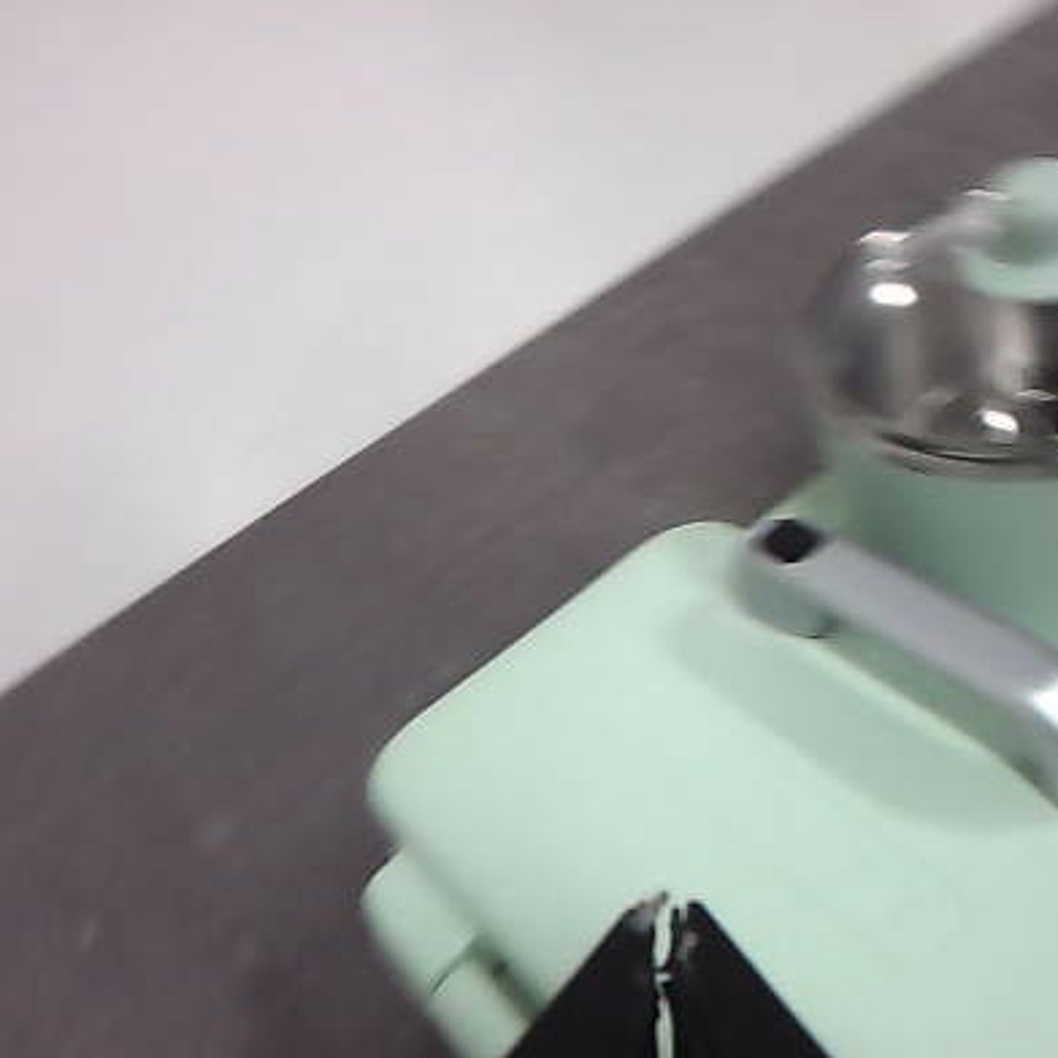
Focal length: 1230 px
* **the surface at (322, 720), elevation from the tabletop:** 0.000 metres
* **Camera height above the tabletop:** 0.377 metres
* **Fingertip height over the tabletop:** 0.272 metres
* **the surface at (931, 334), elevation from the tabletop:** 0.118 metres
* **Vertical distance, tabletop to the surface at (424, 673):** 0.000 metres
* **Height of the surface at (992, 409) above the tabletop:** 0.094 metres
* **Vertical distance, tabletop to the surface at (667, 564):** 0.085 metres
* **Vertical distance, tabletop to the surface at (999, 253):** 0.166 metres
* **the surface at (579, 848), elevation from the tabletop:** 0.085 metres
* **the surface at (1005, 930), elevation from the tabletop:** 0.089 metres
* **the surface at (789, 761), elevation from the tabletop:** 0.087 metres
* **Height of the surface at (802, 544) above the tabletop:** 0.124 metres
